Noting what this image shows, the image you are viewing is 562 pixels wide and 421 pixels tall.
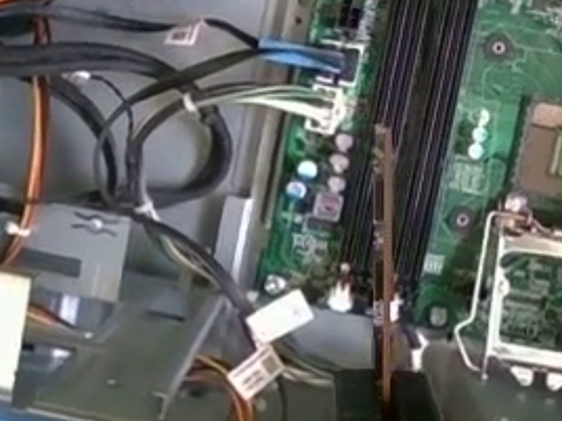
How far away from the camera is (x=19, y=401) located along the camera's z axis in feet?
0.74

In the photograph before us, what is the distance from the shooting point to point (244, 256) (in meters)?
0.37

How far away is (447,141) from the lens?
344 mm

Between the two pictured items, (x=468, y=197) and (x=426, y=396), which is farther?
(x=468, y=197)

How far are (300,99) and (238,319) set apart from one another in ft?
0.35

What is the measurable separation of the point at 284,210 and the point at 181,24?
9.2 cm

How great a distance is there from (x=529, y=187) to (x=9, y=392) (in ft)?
0.73

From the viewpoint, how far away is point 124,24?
0.35 metres

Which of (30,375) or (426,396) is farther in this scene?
(30,375)

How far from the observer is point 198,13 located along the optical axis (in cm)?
35.6

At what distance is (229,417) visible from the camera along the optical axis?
1.128ft

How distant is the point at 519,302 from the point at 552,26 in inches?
4.73

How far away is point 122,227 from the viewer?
31.9 centimetres

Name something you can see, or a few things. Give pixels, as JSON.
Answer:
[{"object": "ram", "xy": [380, 258]}]

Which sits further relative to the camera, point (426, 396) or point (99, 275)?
point (99, 275)

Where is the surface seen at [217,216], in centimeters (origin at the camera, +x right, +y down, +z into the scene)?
(-2.8, 0.2, 37.1)

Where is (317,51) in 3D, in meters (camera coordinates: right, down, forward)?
(0.015, -0.064, 0.330)

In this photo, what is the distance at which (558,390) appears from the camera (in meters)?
0.34
